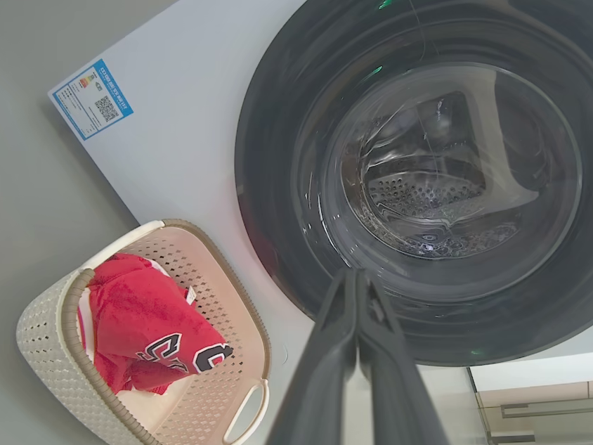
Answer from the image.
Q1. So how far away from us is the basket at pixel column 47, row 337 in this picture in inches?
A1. 13.0 inches

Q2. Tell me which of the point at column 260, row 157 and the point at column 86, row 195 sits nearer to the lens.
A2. The point at column 260, row 157

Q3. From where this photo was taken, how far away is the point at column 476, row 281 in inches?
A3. 15.8 inches

